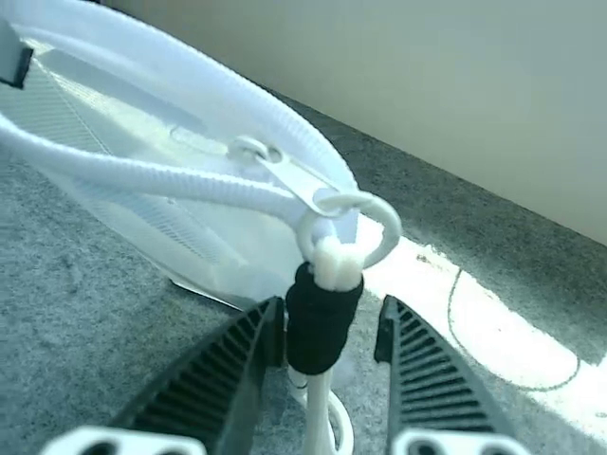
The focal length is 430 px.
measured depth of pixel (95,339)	0.26 metres
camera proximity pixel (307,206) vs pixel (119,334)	pixel (307,206)
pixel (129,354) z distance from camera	0.26 metres
